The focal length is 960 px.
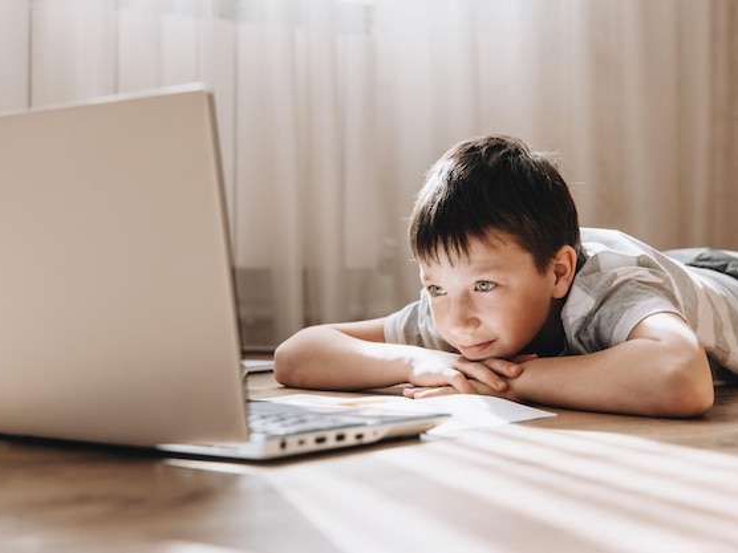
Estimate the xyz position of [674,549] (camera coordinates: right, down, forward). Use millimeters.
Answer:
(164, 147, 516)

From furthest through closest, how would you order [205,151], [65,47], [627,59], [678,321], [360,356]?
1. [627,59]
2. [65,47]
3. [360,356]
4. [678,321]
5. [205,151]

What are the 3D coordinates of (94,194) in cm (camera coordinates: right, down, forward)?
(-19, -6, 65)

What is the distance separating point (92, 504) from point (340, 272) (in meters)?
1.60

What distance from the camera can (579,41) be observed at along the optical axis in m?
2.44

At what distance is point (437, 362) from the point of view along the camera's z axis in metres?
1.21

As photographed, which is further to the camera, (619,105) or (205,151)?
(619,105)

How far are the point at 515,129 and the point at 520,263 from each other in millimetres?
1313

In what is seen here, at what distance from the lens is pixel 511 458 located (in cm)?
78

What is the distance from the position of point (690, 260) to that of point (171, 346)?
131 cm

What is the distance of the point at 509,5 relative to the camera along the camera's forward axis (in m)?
2.40

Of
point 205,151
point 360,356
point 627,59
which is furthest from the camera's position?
point 627,59

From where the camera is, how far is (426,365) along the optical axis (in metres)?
1.23

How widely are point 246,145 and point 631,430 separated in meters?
1.41

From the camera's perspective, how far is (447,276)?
1142 millimetres

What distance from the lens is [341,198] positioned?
223 centimetres

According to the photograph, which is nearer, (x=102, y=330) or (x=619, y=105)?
(x=102, y=330)

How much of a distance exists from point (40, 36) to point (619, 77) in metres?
1.42

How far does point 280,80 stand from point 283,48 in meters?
0.07

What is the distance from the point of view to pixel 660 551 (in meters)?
0.51

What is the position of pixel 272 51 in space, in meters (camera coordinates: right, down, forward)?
(-0.22, -0.51, 2.18)

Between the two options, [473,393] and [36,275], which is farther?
[473,393]

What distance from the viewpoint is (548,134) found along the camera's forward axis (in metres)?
2.44
